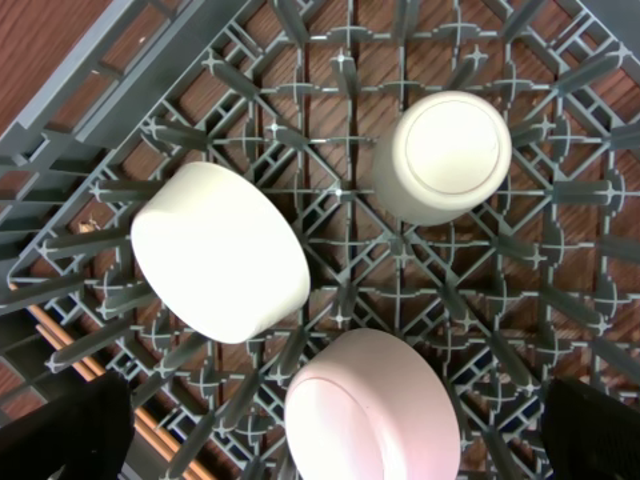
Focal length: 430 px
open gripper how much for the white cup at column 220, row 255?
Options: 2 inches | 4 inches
4 inches

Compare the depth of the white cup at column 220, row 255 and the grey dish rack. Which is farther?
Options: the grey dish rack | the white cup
the grey dish rack

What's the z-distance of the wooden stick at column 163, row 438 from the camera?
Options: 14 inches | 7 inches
14 inches

